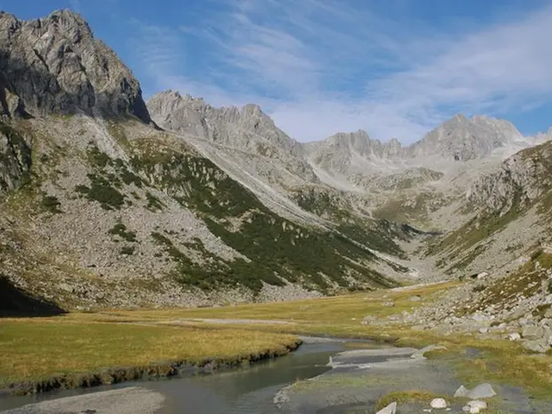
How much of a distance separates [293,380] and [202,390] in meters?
9.80

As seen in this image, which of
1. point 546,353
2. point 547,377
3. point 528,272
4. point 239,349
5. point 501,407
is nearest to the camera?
point 501,407

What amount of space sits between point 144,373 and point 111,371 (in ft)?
12.0

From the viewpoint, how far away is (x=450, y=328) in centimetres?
7729

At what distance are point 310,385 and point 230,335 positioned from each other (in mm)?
33905

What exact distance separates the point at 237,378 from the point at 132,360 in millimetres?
11771

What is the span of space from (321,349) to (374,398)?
37166mm

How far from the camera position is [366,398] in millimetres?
39989

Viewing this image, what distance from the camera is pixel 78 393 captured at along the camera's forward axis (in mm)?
45791

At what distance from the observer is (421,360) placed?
56754mm

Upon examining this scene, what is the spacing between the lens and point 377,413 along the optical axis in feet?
109

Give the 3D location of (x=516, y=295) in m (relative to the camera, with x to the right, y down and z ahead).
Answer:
(33.45, 12.34, 74.74)

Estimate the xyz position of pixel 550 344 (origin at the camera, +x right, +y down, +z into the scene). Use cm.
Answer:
(2625, 1318, 5146)

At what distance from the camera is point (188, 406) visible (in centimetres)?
4086

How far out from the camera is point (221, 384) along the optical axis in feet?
166

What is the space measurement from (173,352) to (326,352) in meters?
21.3

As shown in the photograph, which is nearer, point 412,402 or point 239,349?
point 412,402

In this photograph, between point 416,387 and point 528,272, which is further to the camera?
point 528,272

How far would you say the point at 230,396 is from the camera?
44849mm

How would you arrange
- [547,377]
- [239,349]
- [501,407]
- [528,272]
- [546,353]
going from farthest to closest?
[528,272]
[239,349]
[546,353]
[547,377]
[501,407]

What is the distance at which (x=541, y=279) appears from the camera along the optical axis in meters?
74.8

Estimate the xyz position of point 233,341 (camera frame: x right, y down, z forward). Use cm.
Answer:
(-589, 1843, 7316)
